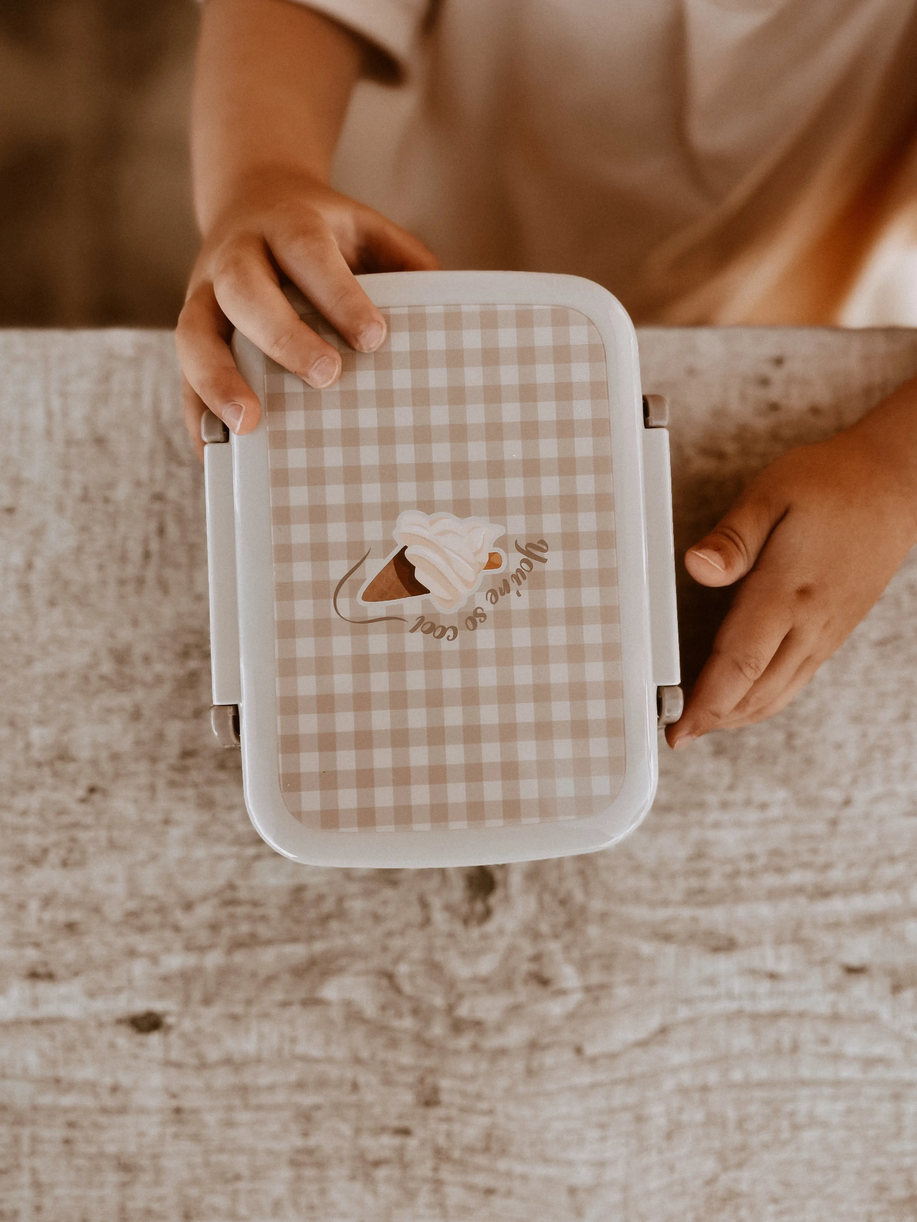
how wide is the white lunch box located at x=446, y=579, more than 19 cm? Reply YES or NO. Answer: NO.
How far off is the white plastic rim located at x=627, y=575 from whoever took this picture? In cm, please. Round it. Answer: 36 cm or so.
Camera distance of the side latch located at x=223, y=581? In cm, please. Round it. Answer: It's 36 cm away.
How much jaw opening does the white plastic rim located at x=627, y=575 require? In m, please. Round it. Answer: It measures about 0.12 m.
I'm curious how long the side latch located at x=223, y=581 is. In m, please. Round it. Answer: Somewhere around 0.10 m.
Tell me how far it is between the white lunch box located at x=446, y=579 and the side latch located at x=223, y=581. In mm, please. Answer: roughly 67 mm
